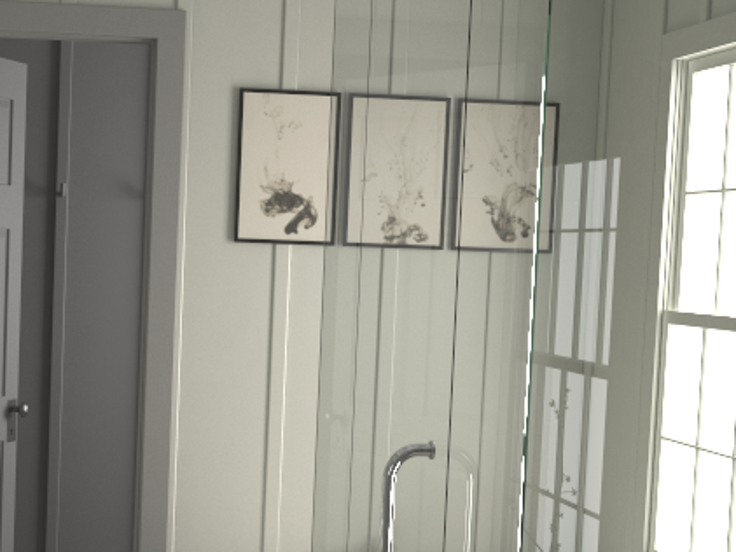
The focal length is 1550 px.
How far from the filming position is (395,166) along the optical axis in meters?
2.52

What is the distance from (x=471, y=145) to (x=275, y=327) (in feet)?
8.64

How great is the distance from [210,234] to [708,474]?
291 centimetres

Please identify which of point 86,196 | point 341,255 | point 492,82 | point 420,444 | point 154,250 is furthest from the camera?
point 86,196

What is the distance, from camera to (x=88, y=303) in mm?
5871

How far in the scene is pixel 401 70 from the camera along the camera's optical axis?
2.51m

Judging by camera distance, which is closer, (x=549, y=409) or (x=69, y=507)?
(x=549, y=409)

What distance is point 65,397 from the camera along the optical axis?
5860 mm

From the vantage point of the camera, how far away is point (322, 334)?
302 centimetres

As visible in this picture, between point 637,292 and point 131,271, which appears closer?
point 637,292

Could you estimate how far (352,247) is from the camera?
9.19ft

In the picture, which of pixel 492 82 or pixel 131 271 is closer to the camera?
pixel 492 82

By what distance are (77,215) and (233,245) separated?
4.52ft

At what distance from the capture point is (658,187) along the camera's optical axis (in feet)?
6.22

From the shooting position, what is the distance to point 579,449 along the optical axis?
1882mm

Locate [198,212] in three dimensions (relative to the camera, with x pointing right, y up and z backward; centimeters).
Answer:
(-51, 19, -466)

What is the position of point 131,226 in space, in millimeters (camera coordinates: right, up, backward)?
(-906, 193, -5905)

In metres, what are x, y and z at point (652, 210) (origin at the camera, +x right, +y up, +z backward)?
(0.33, 0.08, -1.90)

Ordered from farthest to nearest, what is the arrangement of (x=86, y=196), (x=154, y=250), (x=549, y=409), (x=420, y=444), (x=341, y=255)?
(x=86, y=196) > (x=154, y=250) > (x=341, y=255) > (x=420, y=444) > (x=549, y=409)

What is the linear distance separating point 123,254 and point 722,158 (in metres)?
4.21

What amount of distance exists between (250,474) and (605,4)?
304 cm

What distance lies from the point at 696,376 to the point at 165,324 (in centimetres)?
288

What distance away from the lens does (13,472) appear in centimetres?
524
